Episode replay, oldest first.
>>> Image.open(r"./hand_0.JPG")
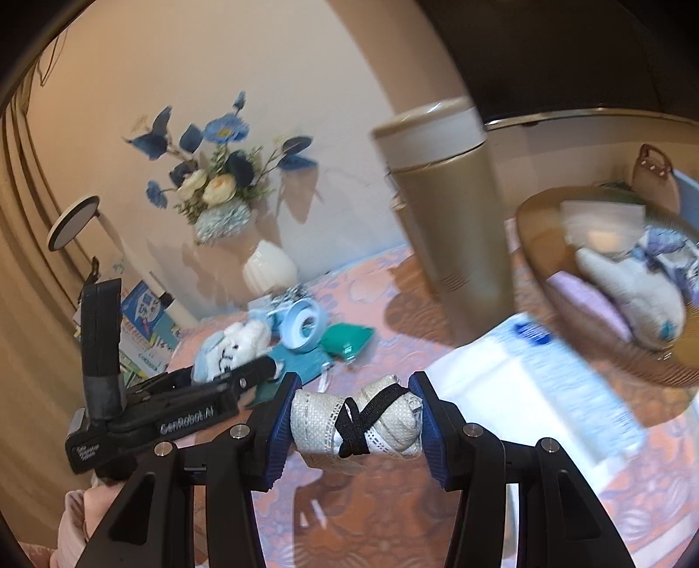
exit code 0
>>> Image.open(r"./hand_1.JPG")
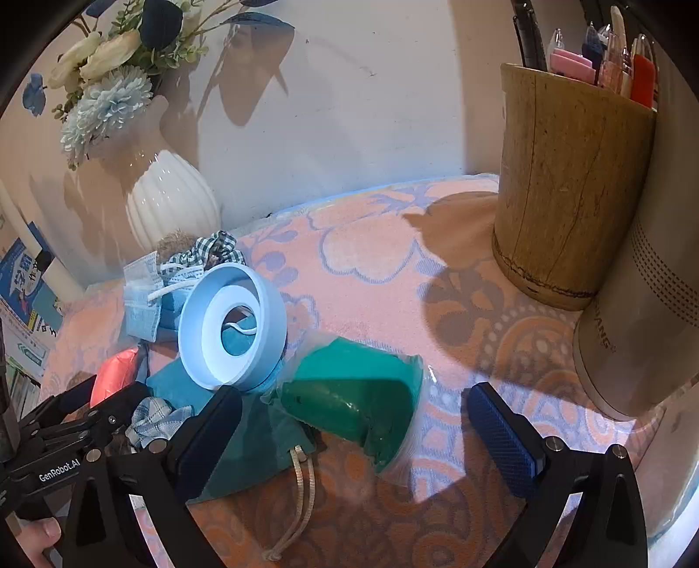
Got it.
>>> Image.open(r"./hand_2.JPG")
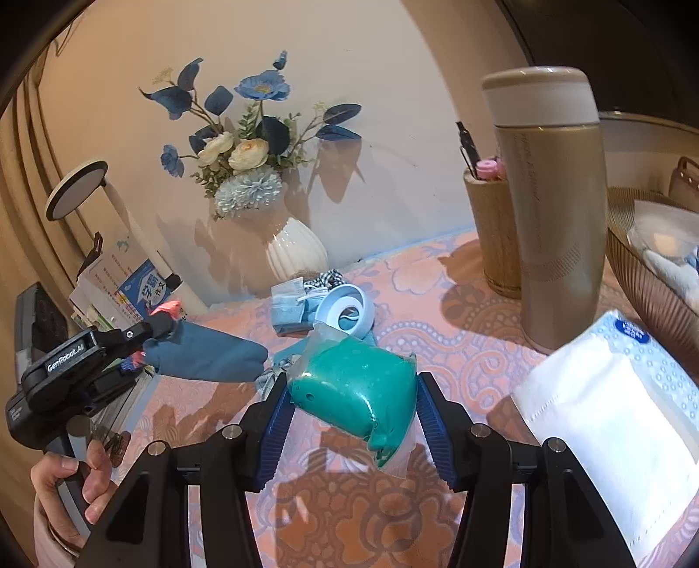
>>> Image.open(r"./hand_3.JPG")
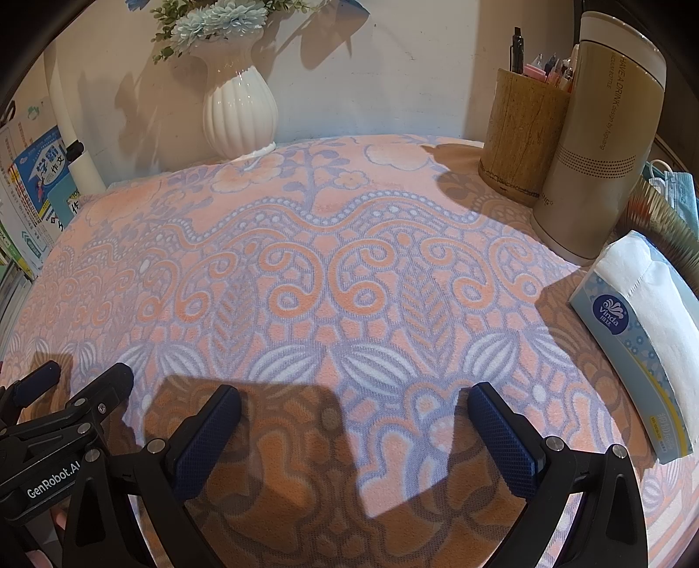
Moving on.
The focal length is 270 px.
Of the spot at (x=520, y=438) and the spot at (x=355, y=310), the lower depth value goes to the spot at (x=520, y=438).
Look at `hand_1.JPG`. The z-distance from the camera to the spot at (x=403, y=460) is 9.8 cm.
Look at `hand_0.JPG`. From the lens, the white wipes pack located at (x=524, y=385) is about 12.5 cm away.
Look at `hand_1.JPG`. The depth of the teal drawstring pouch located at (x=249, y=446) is 10.8 cm.
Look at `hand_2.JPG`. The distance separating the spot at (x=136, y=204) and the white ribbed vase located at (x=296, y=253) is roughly 46.0 cm.
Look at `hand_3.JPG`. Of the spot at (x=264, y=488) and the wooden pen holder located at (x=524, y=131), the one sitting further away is the wooden pen holder located at (x=524, y=131).
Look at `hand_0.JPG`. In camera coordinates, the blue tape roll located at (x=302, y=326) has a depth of 36.5 cm.
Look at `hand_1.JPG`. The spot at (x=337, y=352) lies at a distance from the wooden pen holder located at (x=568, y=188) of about 11.9 cm.
